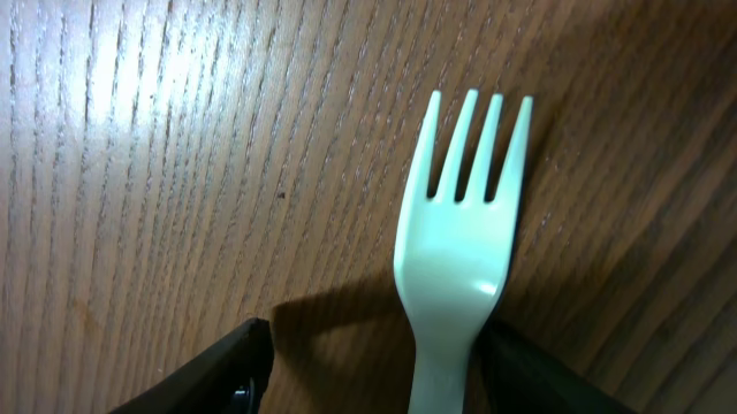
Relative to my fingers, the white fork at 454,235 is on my right.
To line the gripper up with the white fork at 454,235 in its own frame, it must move 3 cm up.
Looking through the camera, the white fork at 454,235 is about 8 cm away.
